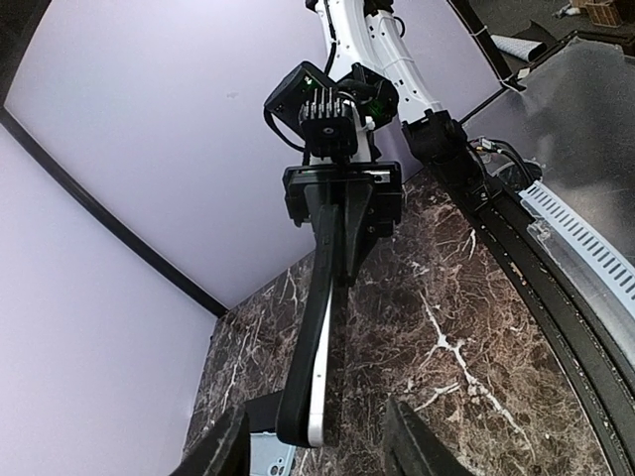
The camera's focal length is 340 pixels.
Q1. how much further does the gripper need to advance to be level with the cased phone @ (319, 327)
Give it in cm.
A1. Roughly 7.3cm

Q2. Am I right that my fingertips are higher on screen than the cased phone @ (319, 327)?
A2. No

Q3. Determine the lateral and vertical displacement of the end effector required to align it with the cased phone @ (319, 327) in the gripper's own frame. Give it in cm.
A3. Right: 0.2cm; down: 2.2cm

